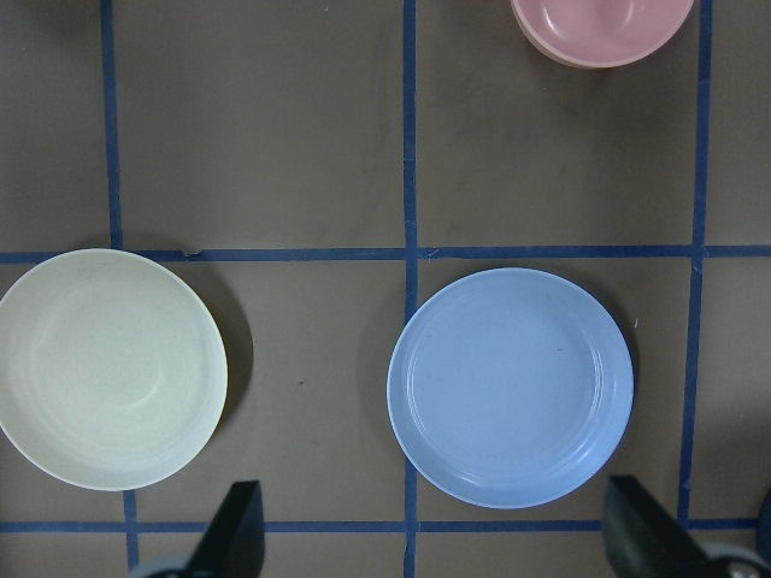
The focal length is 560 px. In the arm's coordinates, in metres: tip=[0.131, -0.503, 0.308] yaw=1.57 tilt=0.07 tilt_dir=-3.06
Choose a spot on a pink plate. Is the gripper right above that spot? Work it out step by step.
Pink plate: pixel (580, 33)
Going straight down, the gripper lands at: (406, 345)
Error right in the picture ≈ 0.142 m
Error up in the picture ≈ 0.247 m
Picture right, in the arm's axes = (cos(yaw), sin(yaw)) = (cos(1.57), sin(1.57)) = (0.001, 1.000)
Picture up, in the arm's axes = (-sin(yaw), cos(yaw)) = (-1.000, 0.001)
Move = error right × picture right + error up × picture up = 0.142 × (0.001, 1.000) + 0.247 × (-1.000, 0.001) = (-0.247, 0.142) m
New position = tip + move = (0.131, -0.503) + (-0.247, 0.142) = (-0.116, -0.361) m
Distance to move = √((-0.247)² + 0.142²) = 0.285 m
Lined up (within 0.02 m)? 0.285 ≥ 0.02, so no
